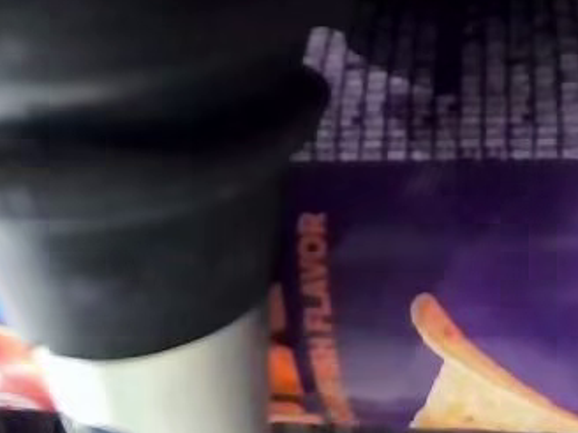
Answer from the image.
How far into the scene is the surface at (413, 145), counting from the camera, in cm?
That's 7.0 cm.
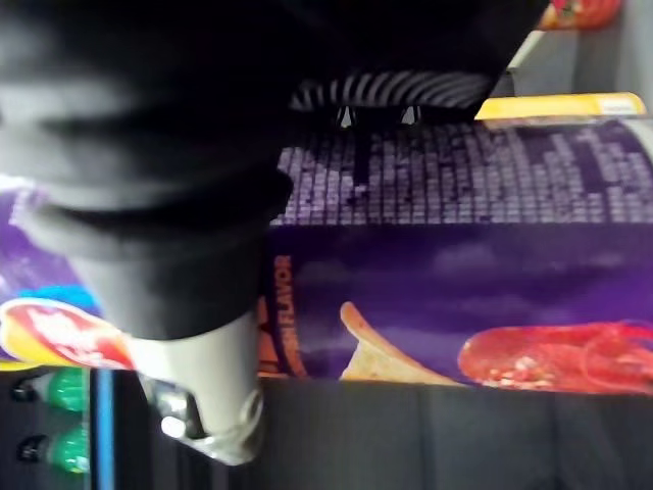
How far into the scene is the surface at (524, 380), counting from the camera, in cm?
That's 7.6 cm.
